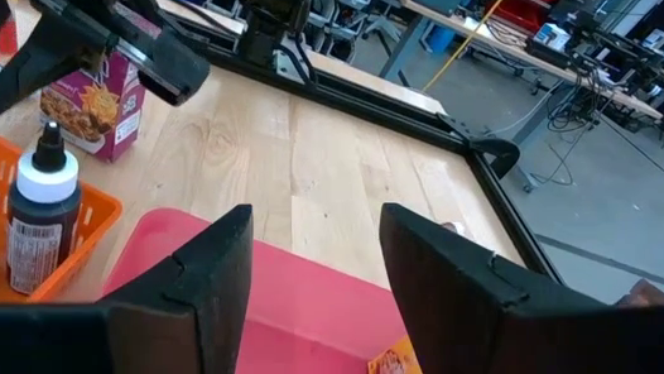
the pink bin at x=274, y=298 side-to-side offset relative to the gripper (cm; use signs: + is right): -1.3
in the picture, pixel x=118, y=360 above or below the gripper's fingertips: below
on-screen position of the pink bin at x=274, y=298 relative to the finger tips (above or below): below
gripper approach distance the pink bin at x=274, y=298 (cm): 13.2
